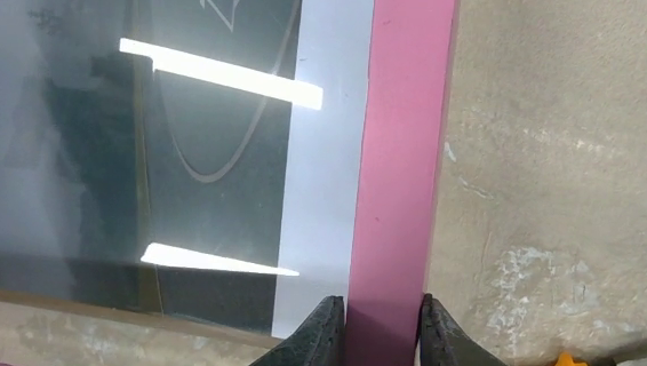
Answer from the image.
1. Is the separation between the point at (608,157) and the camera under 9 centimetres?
no
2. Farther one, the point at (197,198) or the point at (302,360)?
point at (197,198)
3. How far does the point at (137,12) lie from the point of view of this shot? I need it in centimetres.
21.5
